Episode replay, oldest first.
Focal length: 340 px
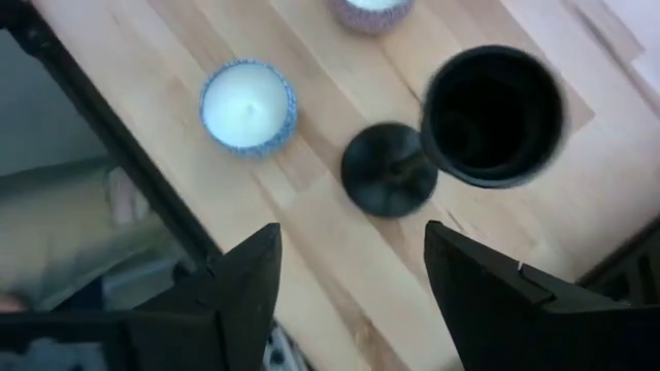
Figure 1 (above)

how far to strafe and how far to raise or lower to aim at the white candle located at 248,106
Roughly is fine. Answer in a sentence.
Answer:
Slide 62 millimetres left and 27 millimetres up.
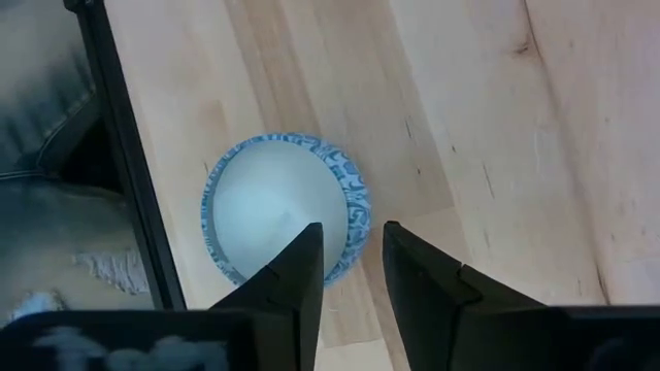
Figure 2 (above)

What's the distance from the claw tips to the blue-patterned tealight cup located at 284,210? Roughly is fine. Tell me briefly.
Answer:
roughly 31 millimetres
